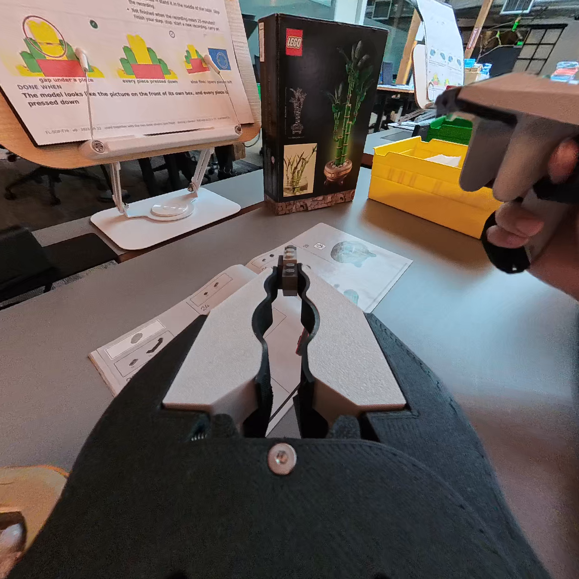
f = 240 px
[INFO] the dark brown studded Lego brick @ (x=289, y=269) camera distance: 13.0 cm.
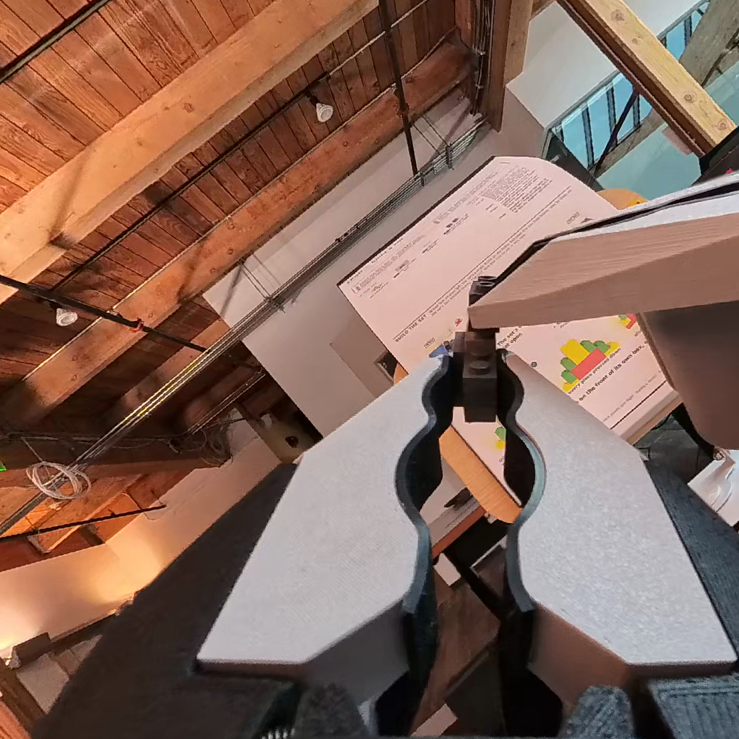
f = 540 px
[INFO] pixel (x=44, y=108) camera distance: 306.4 cm.
